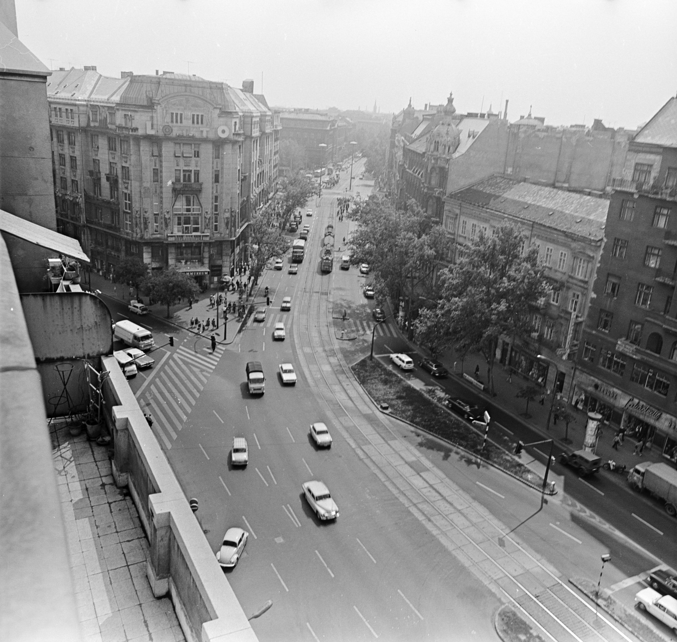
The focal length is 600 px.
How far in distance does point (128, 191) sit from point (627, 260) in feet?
158

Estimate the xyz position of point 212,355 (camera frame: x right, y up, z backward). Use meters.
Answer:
(-10.56, -2.92, -50.22)

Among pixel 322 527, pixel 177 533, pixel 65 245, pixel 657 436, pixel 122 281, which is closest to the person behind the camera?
pixel 177 533

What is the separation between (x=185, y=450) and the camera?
117 feet

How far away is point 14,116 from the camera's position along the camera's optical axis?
14711 millimetres

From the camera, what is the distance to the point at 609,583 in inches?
1062

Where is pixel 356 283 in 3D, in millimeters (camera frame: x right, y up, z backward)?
(2312, 4987, -79125)

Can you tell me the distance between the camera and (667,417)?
36844 millimetres

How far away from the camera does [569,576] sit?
27188mm

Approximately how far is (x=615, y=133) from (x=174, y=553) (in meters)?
62.4

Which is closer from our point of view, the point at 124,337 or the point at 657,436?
the point at 657,436

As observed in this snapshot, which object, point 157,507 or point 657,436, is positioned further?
point 657,436

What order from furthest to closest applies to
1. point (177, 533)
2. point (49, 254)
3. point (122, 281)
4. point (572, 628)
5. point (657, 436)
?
point (122, 281) > point (657, 436) > point (572, 628) > point (49, 254) > point (177, 533)

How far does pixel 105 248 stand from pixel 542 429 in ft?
168

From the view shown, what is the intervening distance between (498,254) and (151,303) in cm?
3586

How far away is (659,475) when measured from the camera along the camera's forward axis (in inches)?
1304

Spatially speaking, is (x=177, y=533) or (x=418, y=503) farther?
(x=418, y=503)

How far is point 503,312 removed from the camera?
41.5 metres

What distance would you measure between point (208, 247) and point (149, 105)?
15.6 meters

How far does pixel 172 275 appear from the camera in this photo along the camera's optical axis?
2295 inches

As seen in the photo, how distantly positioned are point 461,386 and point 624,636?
25163mm

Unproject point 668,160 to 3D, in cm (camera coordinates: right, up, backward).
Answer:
(2028, 989, -3691)

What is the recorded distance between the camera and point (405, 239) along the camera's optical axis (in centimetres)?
5481
